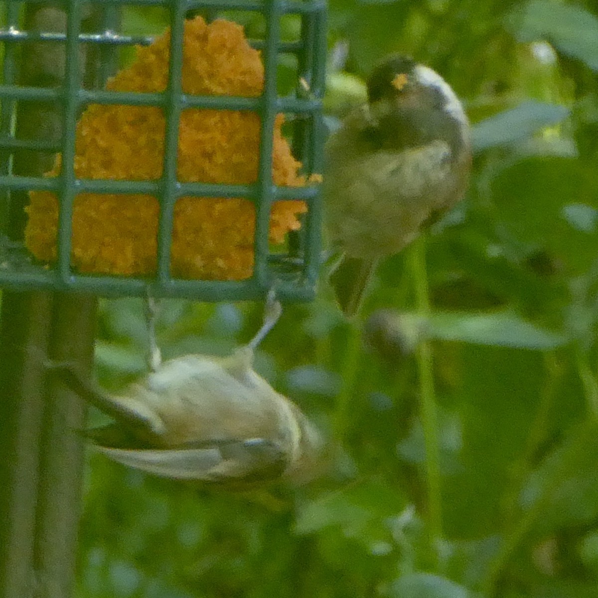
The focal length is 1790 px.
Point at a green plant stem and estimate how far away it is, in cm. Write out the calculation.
Pixel: (426, 395)
Opposite edges: (419, 238), (436, 551)
Apparent size = sqrt((436 - 419)^2 + (551 - 238)^2) = 313 px
Real size: about 13.2 cm
Depth = focal length * real size / apparent size = 1790 * 13.2 / 313 = 75.5 cm
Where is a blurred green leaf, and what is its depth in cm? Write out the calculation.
Pixel: (493, 331)
Opposite edges: (429, 322), (565, 339)
Apparent size = sqrt((565 - 429)^2 + (339 - 322)^2) = 137 px
Real size: about 5.3 cm
Depth = focal length * real size / apparent size = 1790 * 5.3 / 137 = 69.2 cm
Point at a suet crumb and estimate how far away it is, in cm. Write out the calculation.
Pixel: (197, 160)
Opposite edges: (92, 270), (257, 53)
Apparent size = sqrt((257 - 92)^2 + (270 - 53)^2) = 273 px
Real size: about 8.7 cm
Depth = focal length * real size / apparent size = 1790 * 8.7 / 273 = 57.0 cm
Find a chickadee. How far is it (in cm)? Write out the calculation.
Pixel: (204, 419)
Opposite edges: (51, 367), (319, 436)
Apparent size = sqrt((319 - 51)^2 + (436 - 367)^2) = 277 px
Real size: about 9.6 cm
Depth = focal length * real size / apparent size = 1790 * 9.6 / 277 = 62.0 cm
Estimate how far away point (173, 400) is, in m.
0.616
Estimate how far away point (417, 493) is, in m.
0.871
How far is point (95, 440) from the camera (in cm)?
57.9
